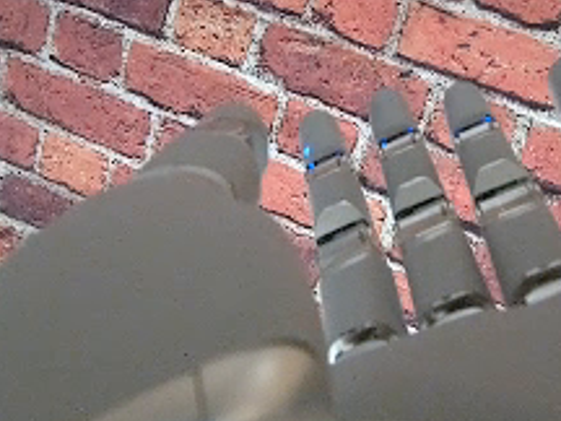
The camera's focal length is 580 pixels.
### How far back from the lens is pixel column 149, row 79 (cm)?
68.6 centimeters.

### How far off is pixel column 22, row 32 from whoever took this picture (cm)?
72.4 centimeters.

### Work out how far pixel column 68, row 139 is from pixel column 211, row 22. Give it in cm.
23.3 centimeters.

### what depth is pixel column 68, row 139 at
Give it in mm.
746 millimeters.

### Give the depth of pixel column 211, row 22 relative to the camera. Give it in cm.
64.2 centimeters.

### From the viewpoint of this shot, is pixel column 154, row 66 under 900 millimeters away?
Yep.

